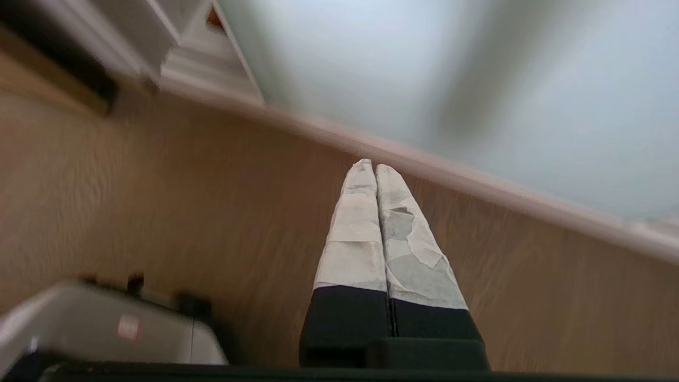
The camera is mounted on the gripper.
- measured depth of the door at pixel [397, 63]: 19.6 in
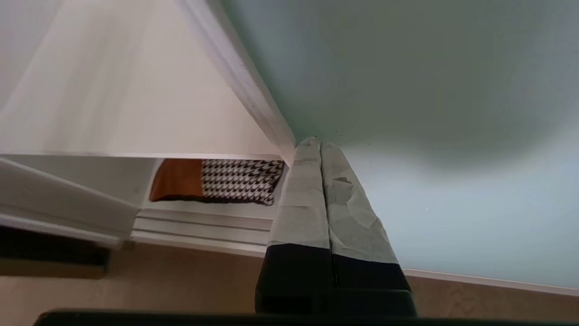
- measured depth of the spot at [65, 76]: 23.0 in
